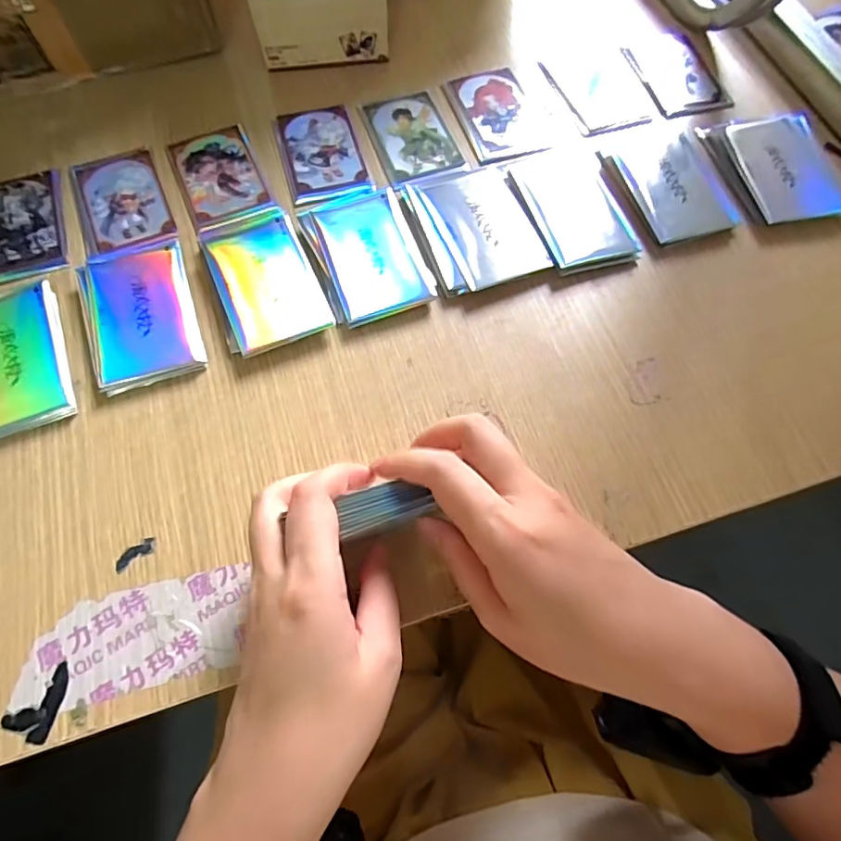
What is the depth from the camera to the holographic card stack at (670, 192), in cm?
39.0
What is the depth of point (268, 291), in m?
0.348
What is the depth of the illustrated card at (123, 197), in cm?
38.6
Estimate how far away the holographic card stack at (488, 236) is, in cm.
37.3
